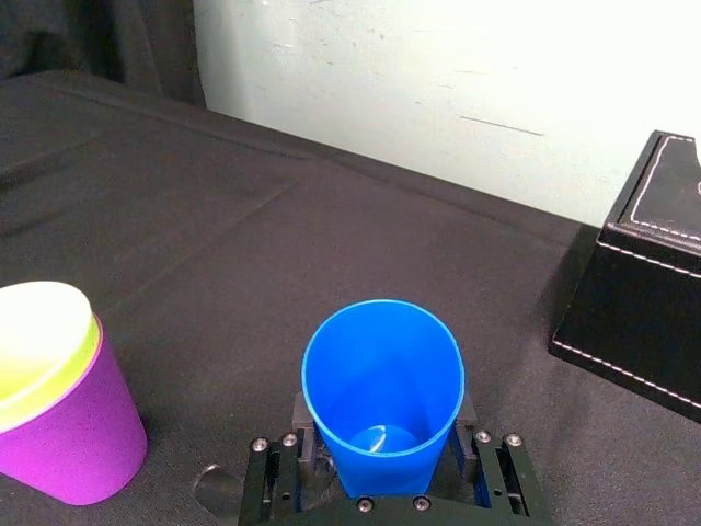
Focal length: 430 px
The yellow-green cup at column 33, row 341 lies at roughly 18cm from the camera.
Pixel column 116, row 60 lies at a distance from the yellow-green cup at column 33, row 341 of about 77cm.
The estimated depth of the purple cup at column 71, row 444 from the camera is 16cm.
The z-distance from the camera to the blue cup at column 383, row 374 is 19cm.
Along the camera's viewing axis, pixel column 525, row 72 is 56cm out.
